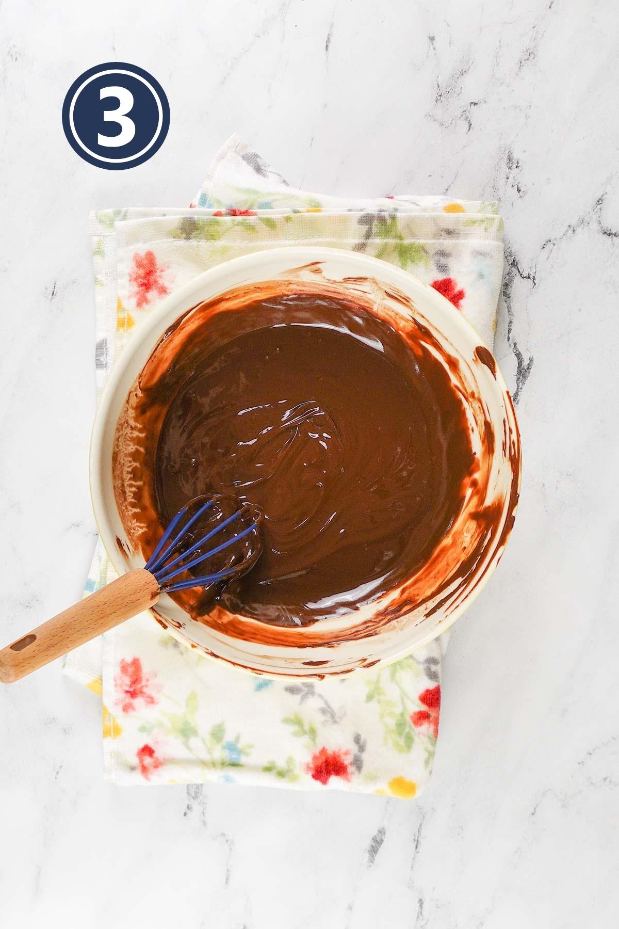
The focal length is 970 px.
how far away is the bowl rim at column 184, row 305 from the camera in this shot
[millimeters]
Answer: I'd estimate 533 mm.
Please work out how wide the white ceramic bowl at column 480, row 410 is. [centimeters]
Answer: I'd say 24.0 cm.
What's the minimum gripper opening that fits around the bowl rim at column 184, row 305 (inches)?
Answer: It's about 9.2 in across.
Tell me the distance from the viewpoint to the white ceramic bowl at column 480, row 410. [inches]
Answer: Its depth is about 21.9 in.
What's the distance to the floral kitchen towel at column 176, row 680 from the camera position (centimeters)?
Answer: I'd say 59.7 cm.
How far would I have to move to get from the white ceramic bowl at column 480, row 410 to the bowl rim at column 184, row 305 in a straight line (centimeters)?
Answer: Just about 17.7 cm.
